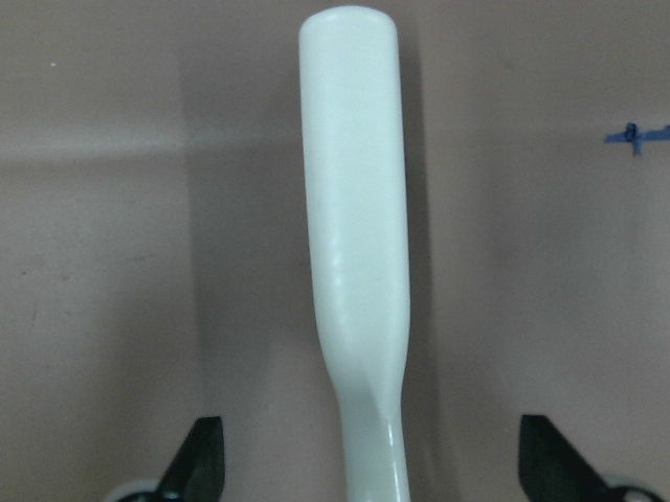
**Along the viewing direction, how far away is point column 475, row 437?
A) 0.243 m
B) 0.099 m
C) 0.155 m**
A

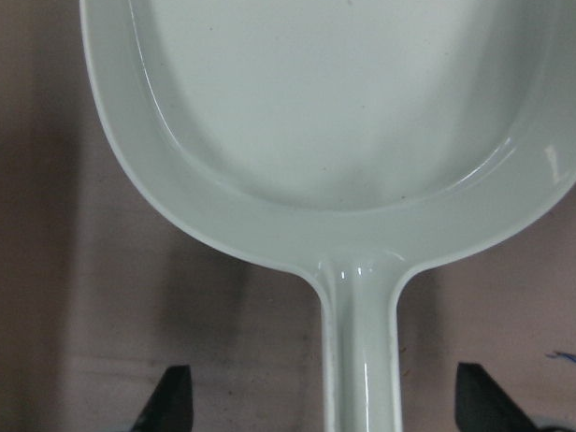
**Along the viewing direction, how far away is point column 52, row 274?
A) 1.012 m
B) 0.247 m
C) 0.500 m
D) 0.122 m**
B

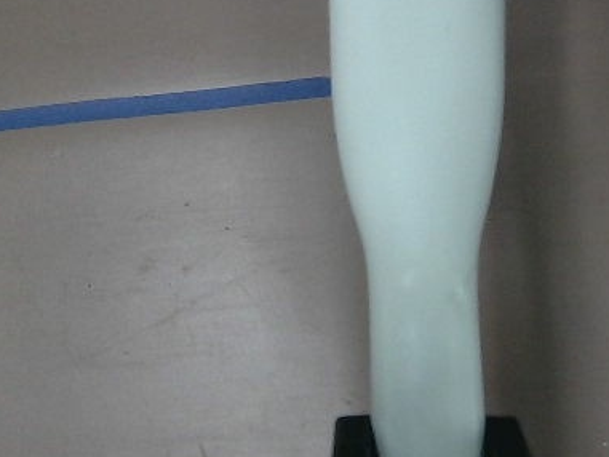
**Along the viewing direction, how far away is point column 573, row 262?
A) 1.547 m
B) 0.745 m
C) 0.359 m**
C

